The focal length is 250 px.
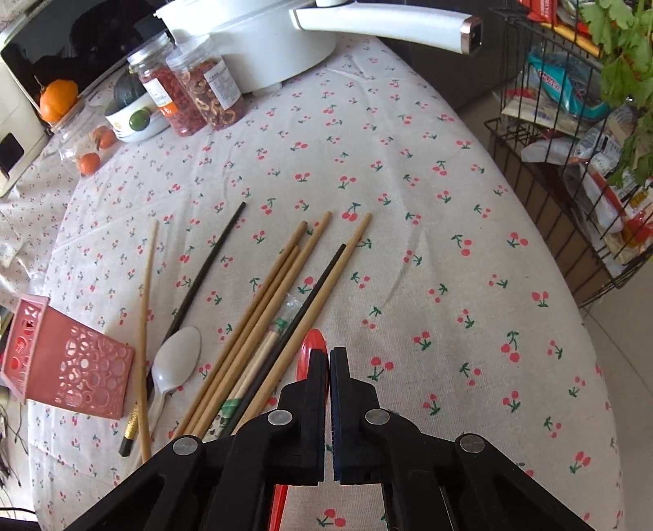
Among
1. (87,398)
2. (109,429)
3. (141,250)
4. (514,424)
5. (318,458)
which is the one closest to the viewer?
(318,458)

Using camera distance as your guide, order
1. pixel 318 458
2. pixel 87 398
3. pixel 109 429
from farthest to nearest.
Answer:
pixel 109 429
pixel 87 398
pixel 318 458

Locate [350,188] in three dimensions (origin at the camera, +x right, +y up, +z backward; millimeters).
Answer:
(19, 71, -243)

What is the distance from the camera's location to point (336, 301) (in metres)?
0.20

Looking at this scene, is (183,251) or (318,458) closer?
(318,458)

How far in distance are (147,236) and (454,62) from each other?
701mm

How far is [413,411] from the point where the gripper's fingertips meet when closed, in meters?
0.07

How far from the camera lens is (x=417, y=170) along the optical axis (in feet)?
0.77

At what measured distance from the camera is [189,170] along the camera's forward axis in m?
0.32

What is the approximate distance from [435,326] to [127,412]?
25.1cm

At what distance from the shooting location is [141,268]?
0.26m

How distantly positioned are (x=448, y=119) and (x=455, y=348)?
0.733ft

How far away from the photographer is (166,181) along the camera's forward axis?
0.32 m

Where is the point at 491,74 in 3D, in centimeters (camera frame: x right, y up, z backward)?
(46.8, 57.3, -62.8)

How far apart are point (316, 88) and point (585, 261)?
0.41 metres

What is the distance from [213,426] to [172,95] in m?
0.37

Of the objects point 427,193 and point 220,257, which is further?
point 220,257

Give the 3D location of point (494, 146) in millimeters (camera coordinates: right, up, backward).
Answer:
(257, 198, -386)

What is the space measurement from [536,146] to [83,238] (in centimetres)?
62.8

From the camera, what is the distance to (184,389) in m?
0.20

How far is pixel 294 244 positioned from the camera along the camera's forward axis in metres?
0.23

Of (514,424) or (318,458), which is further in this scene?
(514,424)

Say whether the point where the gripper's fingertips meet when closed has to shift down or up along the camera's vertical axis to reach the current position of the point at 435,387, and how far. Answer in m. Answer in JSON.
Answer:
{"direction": "down", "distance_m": 0.028}

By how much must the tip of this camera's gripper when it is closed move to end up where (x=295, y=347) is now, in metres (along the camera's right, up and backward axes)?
(-0.022, -0.010, -0.061)

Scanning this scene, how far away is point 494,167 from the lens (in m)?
0.22

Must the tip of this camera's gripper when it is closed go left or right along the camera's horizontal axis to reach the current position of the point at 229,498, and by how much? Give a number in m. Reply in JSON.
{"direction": "left", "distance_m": 0.022}

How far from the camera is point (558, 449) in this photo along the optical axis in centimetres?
11.4
